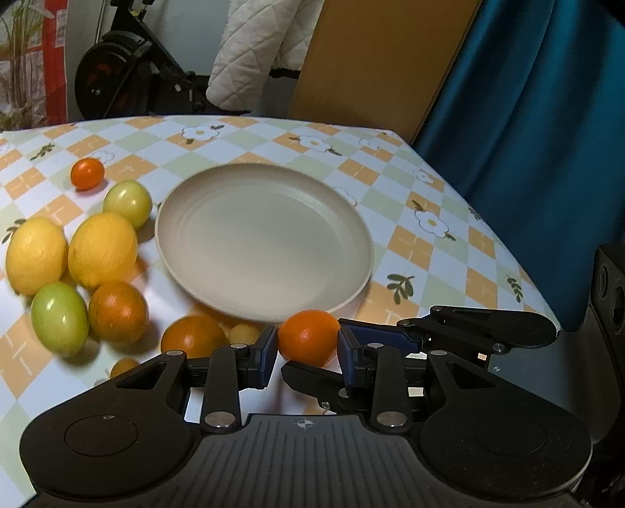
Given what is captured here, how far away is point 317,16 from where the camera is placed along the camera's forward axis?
22.99 inches

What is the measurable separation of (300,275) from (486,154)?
1.782ft

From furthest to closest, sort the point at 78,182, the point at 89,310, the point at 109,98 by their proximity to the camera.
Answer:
the point at 109,98 → the point at 78,182 → the point at 89,310

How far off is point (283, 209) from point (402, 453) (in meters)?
0.272

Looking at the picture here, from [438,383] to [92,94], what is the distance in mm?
1460

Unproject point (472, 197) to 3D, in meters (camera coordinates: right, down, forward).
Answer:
(0.381, -0.152, 0.573)

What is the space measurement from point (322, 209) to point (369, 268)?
0.313 ft

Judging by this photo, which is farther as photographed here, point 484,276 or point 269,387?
point 484,276

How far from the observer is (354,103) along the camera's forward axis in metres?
0.597

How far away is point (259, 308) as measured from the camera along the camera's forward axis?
0.714 ft

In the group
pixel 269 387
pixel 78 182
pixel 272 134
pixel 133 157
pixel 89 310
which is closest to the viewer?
pixel 89 310

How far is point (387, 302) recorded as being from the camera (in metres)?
0.263

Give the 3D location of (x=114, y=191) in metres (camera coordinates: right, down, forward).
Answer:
(-0.162, -0.062, 0.205)

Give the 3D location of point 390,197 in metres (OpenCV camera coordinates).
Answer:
(0.118, -0.094, 0.388)

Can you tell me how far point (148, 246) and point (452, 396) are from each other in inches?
9.75

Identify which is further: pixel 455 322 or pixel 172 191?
pixel 172 191

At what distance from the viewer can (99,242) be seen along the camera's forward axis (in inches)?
6.38

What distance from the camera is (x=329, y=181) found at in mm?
371

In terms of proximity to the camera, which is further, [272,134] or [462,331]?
[272,134]

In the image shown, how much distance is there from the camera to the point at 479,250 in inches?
14.61

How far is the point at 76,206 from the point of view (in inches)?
9.09

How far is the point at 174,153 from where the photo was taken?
32.9 centimetres

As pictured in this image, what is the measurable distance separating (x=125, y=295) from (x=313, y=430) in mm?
152
